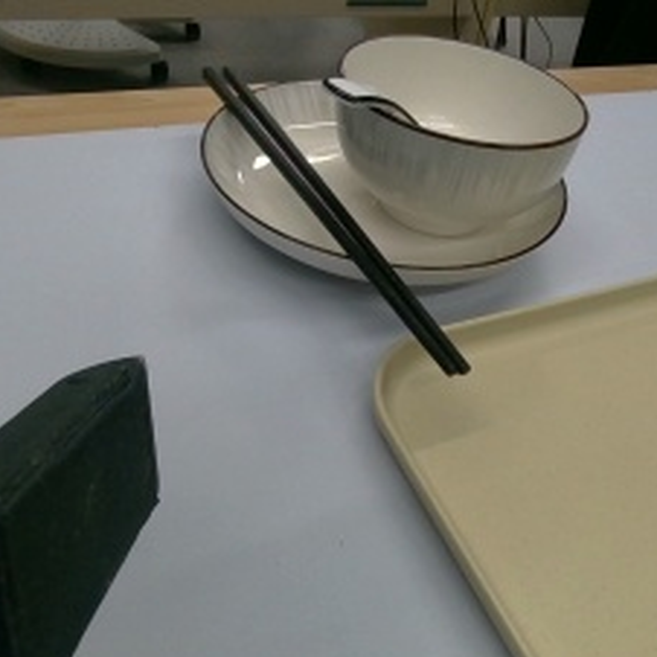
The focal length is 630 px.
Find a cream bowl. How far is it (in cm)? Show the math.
Position in the image: (457, 170)
Edge pixels: (338, 128), (576, 148)
Apparent size = √((576 - 338)² + (148 - 128)²) = 239 px
Real size ≈ 10.0 cm
Depth = focal length × real size / apparent size = 630 × 10.0 / 239 = 26.4 cm
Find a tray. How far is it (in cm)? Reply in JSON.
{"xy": [545, 443], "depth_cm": 23.4}
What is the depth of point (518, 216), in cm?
29.3
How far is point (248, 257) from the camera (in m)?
0.29
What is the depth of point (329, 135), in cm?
35.5
